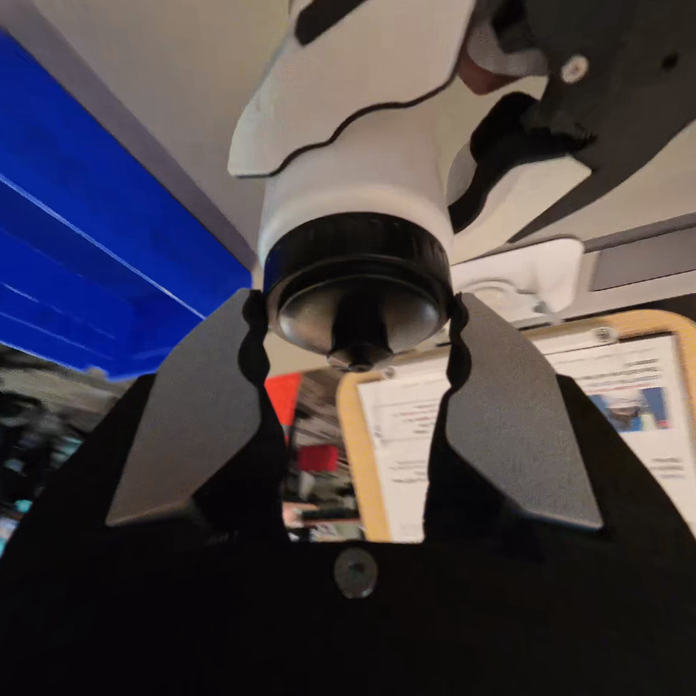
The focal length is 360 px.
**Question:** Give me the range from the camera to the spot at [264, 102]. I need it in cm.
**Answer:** 9.9 cm

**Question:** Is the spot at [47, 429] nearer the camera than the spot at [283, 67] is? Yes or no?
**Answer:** no

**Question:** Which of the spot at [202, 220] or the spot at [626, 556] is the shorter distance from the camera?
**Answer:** the spot at [626, 556]

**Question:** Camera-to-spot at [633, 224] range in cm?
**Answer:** 35.6 cm

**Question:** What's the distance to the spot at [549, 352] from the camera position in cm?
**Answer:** 31.1 cm

